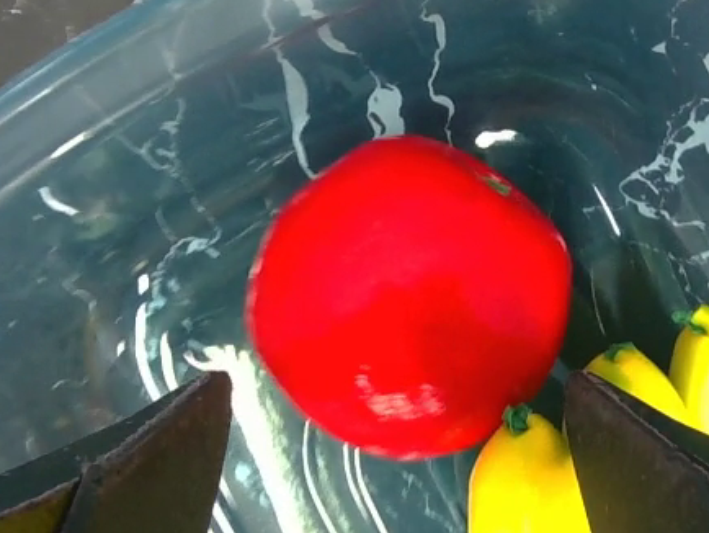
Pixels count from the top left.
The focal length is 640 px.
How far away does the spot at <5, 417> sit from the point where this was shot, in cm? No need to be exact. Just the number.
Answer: 23
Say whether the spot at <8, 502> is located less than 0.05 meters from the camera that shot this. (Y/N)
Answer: N
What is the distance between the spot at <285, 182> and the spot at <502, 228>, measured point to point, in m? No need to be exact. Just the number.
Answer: 0.09
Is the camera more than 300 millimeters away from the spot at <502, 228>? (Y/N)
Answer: N
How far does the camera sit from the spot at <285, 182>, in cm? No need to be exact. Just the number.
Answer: 21
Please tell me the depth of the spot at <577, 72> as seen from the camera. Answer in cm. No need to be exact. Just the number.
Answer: 19
